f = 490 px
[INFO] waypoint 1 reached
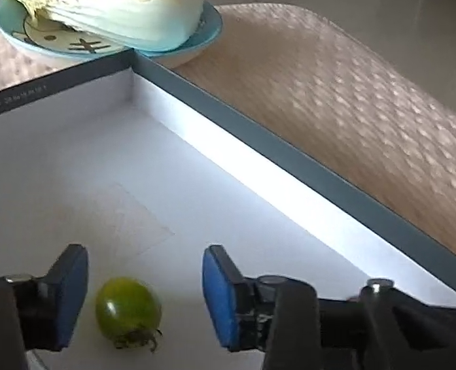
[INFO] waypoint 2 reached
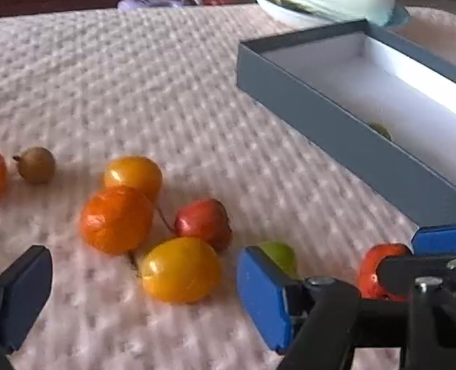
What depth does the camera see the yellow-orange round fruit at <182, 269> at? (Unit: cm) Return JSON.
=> {"answer_cm": 22.8}
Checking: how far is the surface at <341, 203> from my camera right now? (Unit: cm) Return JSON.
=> {"answer_cm": 31.4}
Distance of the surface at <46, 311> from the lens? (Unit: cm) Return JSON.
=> {"answer_cm": 22.3}
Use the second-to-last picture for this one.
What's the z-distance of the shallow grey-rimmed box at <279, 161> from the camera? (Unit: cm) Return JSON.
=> {"answer_cm": 27.6}
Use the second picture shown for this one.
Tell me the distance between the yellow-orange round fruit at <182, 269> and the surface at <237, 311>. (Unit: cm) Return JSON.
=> {"answer_cm": 3.8}
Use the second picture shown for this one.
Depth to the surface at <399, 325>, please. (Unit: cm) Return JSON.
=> {"answer_cm": 9.6}
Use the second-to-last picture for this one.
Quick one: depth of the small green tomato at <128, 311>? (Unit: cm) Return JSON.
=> {"answer_cm": 18.3}
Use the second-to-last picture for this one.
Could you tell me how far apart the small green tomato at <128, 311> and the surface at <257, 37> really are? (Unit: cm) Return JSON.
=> {"answer_cm": 36.9}
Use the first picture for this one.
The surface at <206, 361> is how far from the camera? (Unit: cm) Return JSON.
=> {"answer_cm": 20.5}
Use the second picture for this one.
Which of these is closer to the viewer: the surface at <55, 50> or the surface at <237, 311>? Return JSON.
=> {"answer": "surface at <237, 311>"}
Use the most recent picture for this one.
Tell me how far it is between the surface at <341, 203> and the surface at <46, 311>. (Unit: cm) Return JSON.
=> {"answer_cm": 19.2}
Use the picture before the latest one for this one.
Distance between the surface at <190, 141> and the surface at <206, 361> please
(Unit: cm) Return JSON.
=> {"answer_cm": 15.6}
